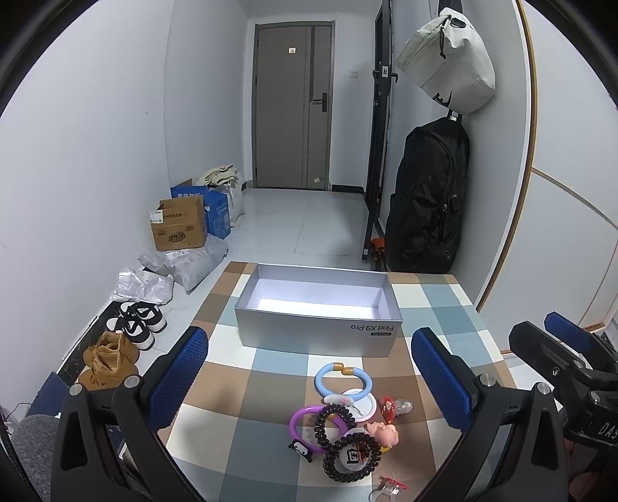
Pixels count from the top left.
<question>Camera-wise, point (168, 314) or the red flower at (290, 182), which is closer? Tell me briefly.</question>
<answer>I can't answer that: there isn't a red flower in the photo.</answer>
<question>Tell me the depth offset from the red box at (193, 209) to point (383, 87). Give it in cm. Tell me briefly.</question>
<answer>I'd need a view that shows the red box, and this one doesn't.</answer>
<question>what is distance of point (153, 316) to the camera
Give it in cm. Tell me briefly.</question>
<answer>From where the picture was taken, point (153, 316) is about 73.6 centimeters away.</answer>
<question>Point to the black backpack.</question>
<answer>(425, 201)</answer>
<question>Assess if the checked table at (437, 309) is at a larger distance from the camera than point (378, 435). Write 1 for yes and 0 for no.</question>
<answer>1</answer>
